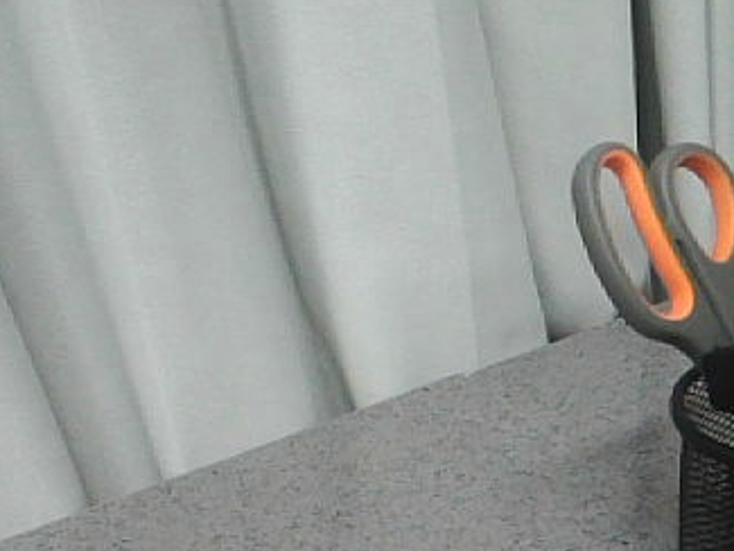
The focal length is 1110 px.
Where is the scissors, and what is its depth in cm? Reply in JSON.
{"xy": [701, 317], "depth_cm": 38.7}
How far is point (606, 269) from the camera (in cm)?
38.1
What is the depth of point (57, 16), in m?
0.455
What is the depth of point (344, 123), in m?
0.548
